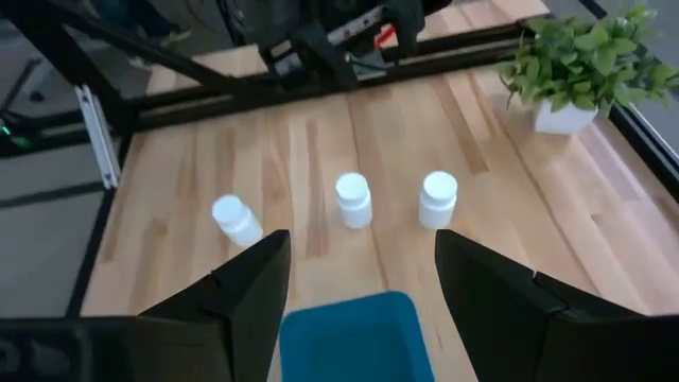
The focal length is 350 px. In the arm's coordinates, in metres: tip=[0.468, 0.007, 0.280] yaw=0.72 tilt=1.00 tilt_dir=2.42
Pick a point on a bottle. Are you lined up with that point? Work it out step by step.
Bottle: pixel (231, 213)
Spot straight below the gripper: (404, 375)
Offset right in the picture ≈ -0.170 m
Offset up in the picture ≈ 0.155 m
Picture right, in the arm's axes = (cos(yaw), sin(yaw)) = (cos(0.72), sin(0.72)) = (0.752, 0.659)
Picture up, in the arm's axes = (-sin(yaw), cos(yaw)) = (-0.659, 0.752)
Move = offset right × picture right + offset up × picture up = -0.170 × (0.752, 0.659) + 0.155 × (-0.659, 0.752) = (-0.230, 0.005) m
Goal = tip + move = (0.468, 0.007) + (-0.230, 0.005) = (0.238, 0.012) m
Length of the move = √((-0.230)² + 0.005²) = 0.230 m
Lined up (within 0.02 m)? 0.230 ≥ 0.02, so no
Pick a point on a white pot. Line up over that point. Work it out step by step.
White pot: pixel (567, 121)
Spot straight below the gripper: (404, 375)
Offset right in the picture ≈ 0.232 m
Offset up in the picture ≈ 0.270 m
Picture right, in the arm's axes = (cos(yaw), sin(yaw)) = (cos(0.72), sin(0.72)) = (0.752, 0.659)
Picture up, in the arm's axes = (-sin(yaw), cos(yaw)) = (-0.659, 0.752)
Move = offset right × picture right + offset up × picture up = 0.232 × (0.752, 0.659) + 0.270 × (-0.659, 0.752) = (-0.003, 0.356) m
Goal = tip + move = (0.468, 0.007) + (-0.003, 0.356) = (0.465, 0.363) m
Length of the move = √((-0.003)² + 0.356²) = 0.356 m
Lined up before the move (within 0.02 m)? 0.356 ≥ 0.02, so no
